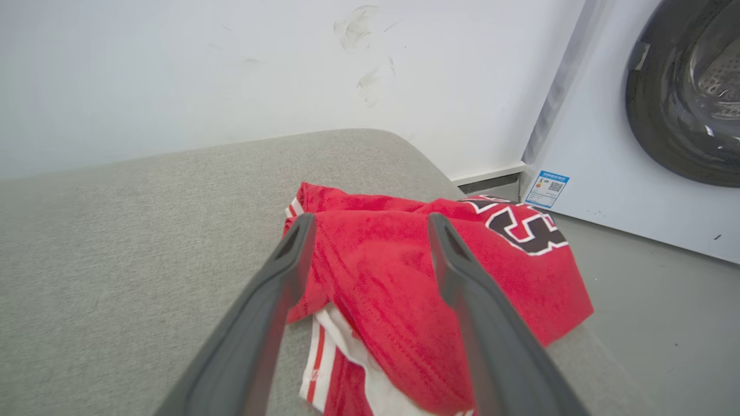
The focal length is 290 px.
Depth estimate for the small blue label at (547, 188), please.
Estimated at 73.4 centimetres.
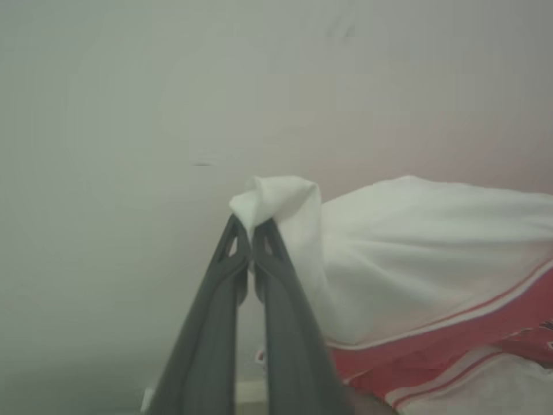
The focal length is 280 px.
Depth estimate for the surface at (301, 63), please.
Estimated at 22.3 centimetres.
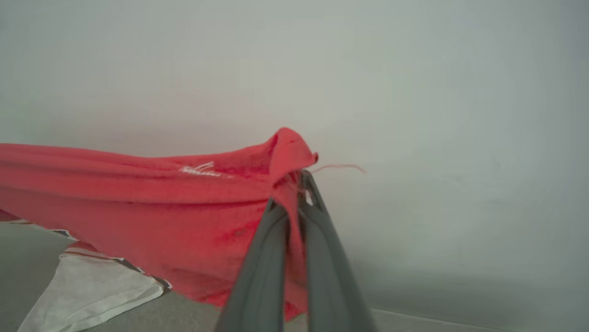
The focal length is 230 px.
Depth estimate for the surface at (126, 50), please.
Estimated at 20.6 centimetres.
